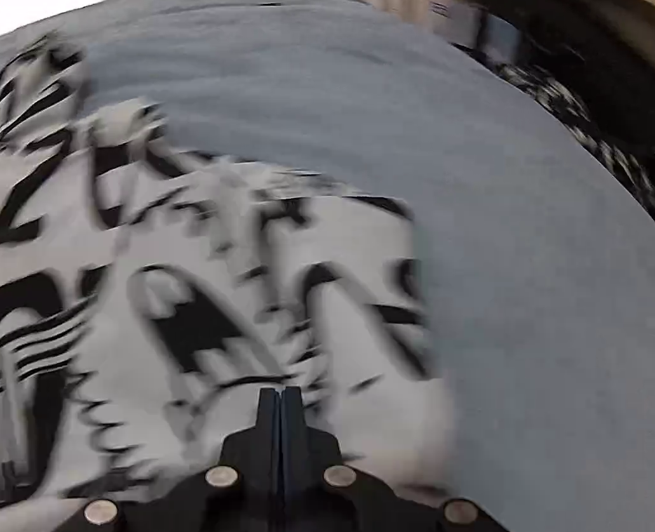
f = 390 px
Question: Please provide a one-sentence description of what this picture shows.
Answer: A black gripper is positioned in front of a white fabric item with a bold black pattern, which lies on a larger greyish-blue cloth-covered surface.

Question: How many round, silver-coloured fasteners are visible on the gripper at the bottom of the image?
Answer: There are four round fasteners visible.

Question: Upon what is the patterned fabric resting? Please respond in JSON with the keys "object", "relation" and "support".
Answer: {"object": "black and white patterned fabric", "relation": "on", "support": "greyish-blue cloth-covered surface"}

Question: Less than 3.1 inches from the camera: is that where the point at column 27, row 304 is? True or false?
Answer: false

